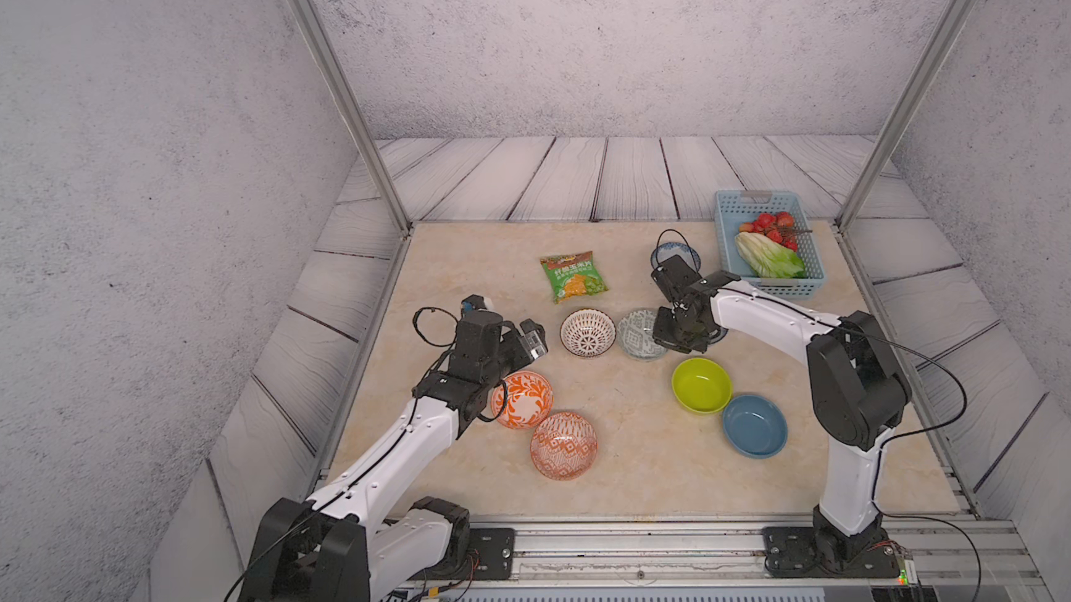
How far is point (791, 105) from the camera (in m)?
1.019
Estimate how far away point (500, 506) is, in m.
0.800
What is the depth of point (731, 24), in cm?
89.3
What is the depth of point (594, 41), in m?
0.918
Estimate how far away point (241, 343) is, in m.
0.707
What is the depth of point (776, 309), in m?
0.600
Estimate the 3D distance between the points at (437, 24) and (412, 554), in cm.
87.3
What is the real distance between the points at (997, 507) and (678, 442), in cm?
55.1
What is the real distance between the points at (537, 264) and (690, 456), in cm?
54.9
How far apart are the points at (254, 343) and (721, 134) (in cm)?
98.7
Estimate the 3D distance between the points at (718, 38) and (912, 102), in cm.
44.3
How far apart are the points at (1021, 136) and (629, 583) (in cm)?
94.6
